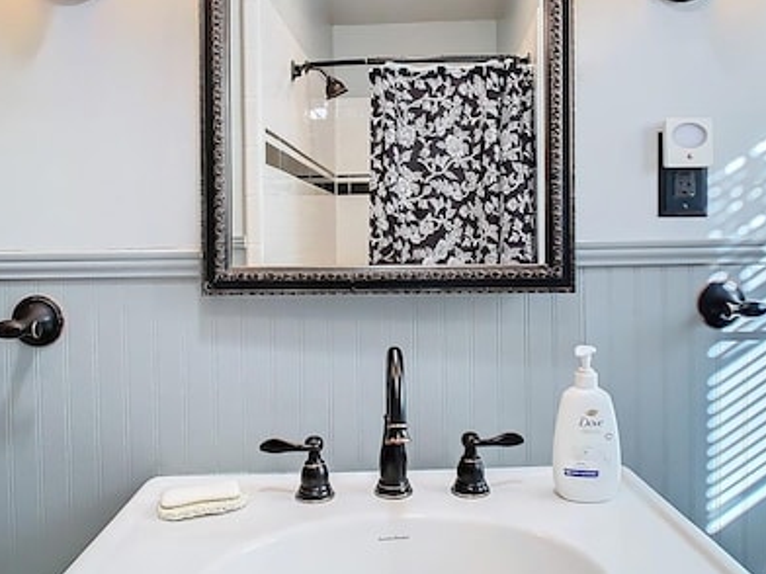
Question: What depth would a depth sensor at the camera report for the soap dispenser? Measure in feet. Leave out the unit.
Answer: 3.7

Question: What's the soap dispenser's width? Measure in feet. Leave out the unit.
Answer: 0.3

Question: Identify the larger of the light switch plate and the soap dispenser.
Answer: soap dispenser

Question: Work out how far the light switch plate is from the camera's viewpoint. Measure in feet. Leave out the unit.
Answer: 4.1

